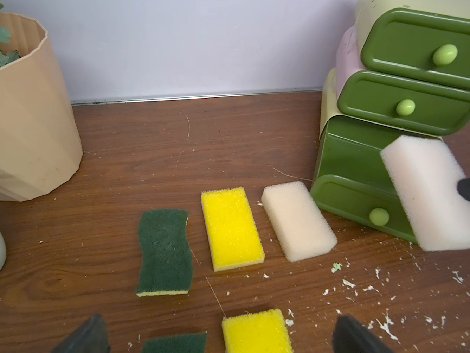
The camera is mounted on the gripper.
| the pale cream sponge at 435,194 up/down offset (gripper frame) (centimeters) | down: 3 |
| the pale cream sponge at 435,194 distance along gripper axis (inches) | 6 |
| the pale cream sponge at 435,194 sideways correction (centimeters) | right: 22 |
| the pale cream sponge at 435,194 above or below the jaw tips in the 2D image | above |
